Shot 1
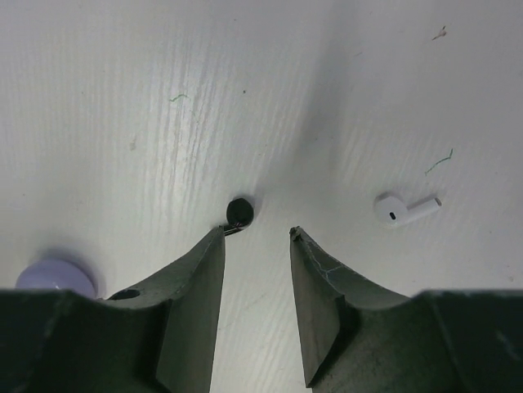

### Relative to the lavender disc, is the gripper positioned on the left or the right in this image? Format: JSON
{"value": "right"}

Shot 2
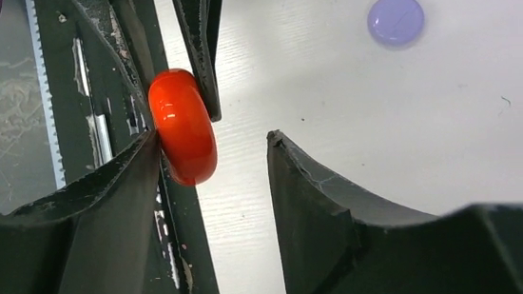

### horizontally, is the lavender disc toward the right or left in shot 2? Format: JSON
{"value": "right"}

